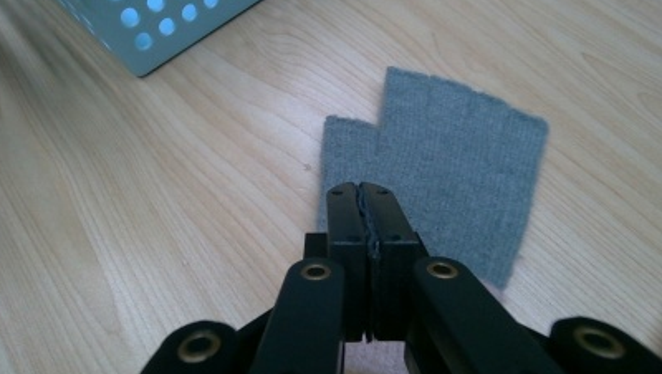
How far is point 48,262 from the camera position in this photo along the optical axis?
0.16 meters

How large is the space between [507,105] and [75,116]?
0.796 ft

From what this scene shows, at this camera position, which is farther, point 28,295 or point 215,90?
point 215,90

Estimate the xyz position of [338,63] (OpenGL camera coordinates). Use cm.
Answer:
(0.4, 7.4, -21.6)

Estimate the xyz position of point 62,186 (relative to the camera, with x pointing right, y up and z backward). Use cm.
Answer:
(-13.6, 0.0, -17.8)

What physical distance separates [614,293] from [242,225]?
17.7 centimetres

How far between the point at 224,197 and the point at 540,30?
8.79 inches

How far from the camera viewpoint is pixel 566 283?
0.17 m

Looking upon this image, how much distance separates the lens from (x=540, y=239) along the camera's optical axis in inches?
6.94

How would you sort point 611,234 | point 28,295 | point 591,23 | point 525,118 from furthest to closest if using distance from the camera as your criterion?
point 591,23
point 525,118
point 611,234
point 28,295

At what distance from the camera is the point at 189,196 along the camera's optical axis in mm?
178

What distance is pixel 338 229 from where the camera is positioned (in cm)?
8.0

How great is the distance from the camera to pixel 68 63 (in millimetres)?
209

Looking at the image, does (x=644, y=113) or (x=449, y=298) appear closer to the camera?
(x=449, y=298)

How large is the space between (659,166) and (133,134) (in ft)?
0.93

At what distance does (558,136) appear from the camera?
20.0 centimetres

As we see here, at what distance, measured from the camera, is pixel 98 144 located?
0.19 m

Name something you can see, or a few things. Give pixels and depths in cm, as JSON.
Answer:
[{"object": "grey mitten", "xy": [447, 179], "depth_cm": 18.6}]
